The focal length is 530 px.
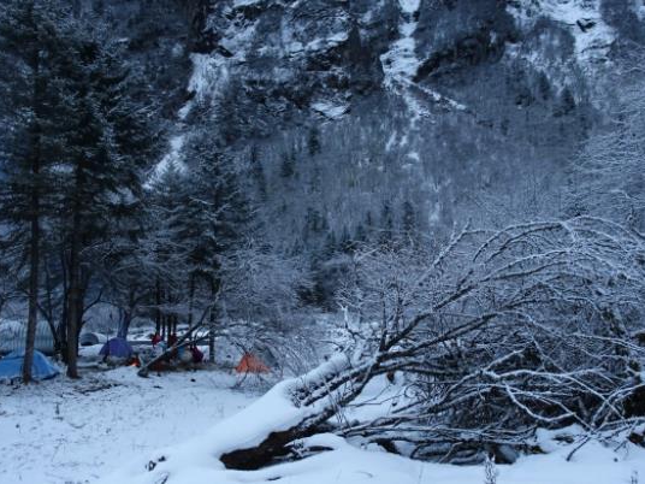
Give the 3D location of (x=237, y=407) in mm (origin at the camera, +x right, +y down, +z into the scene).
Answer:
(-2093, 4082, 13009)

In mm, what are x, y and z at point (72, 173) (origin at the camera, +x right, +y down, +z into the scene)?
(-7193, -1957, 15162)

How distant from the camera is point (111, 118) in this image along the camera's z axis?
53.7 ft

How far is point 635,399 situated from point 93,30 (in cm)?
1689

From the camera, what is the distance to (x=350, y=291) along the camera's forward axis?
9144mm

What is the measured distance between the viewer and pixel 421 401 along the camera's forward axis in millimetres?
5515

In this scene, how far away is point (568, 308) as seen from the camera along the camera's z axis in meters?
5.81

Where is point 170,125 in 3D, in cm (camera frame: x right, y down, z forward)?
(-524, -399, 1814)

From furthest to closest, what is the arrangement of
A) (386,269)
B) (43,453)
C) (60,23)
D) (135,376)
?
(135,376) > (60,23) > (43,453) > (386,269)

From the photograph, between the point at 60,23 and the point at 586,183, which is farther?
the point at 60,23

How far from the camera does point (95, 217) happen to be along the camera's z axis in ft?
53.1

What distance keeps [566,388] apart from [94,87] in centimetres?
1550

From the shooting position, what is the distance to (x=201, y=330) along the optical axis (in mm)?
20203

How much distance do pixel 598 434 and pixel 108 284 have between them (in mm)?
18027

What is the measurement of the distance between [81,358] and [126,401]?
1306 cm

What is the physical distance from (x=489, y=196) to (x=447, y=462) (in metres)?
20.7

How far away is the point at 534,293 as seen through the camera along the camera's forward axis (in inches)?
216

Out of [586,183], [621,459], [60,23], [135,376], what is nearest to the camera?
[621,459]

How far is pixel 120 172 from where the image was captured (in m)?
16.1

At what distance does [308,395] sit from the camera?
229 inches

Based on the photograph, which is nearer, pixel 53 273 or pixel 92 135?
pixel 92 135

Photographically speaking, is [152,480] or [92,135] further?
[92,135]

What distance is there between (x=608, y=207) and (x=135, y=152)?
1374 cm
